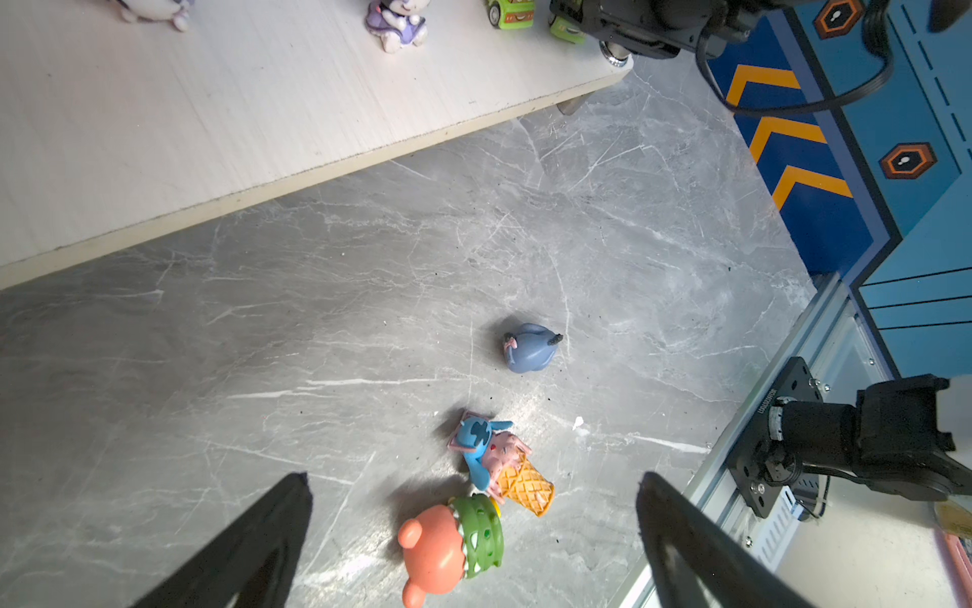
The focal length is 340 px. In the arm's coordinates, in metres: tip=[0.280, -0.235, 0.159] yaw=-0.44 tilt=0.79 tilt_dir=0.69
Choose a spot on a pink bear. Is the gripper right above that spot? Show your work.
Pink bear: at (437, 547)
Where the gripper would land: (381, 431)
Offset right in the image ≈ 0.029 m
Offset up in the image ≈ -0.056 m
Image right, in the arm's axes = (cos(yaw), sin(yaw)) = (cos(-0.44), sin(-0.44)) = (0.905, -0.426)
Image up, in the arm's axes = (-sin(yaw), cos(yaw)) = (0.426, 0.905)
Move = offset right × image right + offset up × image up = 0.029 × (0.905, -0.426) + (-0.056) × (0.426, 0.905) = (0.002, -0.063) m
Goal = tip + move = (0.280, -0.235) + (0.002, -0.063) = (0.282, -0.298) m
Distance to move = √(0.002² + (-0.063)²) = 0.063 m
Lined up (within 0.02 m)? 0.063 ≥ 0.02, so no
